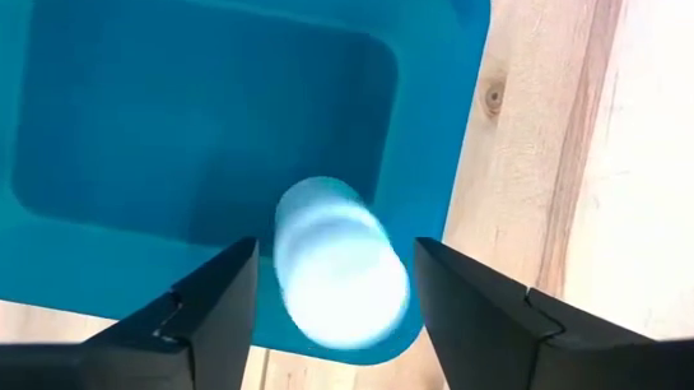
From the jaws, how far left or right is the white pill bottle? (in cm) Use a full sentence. Relative to the jaws, the side-to-side position of the white pill bottle is 0.3 cm left.
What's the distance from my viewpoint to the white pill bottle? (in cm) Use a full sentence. Measured from the camera, the white pill bottle is 10.1 cm away.
